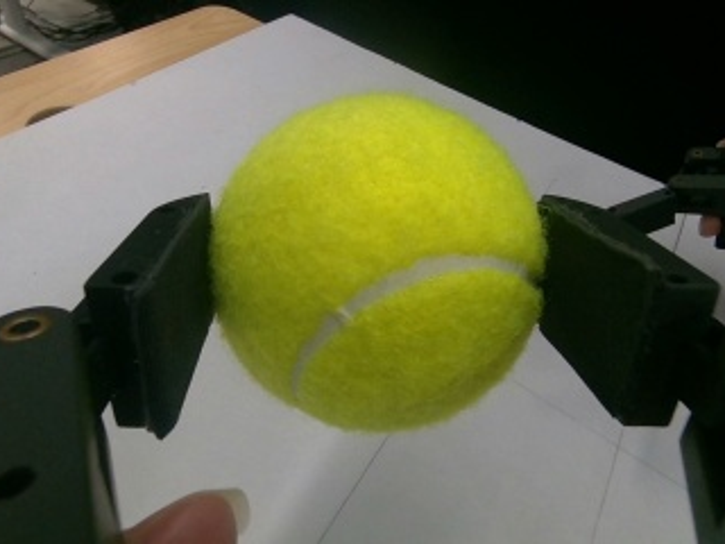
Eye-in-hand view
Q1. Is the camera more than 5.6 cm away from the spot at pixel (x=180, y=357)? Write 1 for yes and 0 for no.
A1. 1

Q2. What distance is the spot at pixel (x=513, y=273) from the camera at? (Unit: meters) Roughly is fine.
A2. 0.08 m

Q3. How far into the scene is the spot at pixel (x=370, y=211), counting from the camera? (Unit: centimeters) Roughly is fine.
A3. 7 cm

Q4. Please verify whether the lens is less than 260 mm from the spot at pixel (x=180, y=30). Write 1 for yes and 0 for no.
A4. 0

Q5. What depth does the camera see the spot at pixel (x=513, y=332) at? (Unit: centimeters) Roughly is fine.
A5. 8 cm

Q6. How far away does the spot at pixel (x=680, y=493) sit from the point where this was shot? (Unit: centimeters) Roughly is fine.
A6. 23 cm

